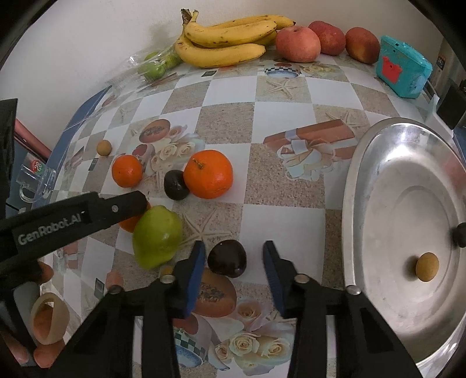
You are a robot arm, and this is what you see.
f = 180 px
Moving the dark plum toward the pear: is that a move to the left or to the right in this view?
left
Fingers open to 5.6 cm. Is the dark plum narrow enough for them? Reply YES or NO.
YES
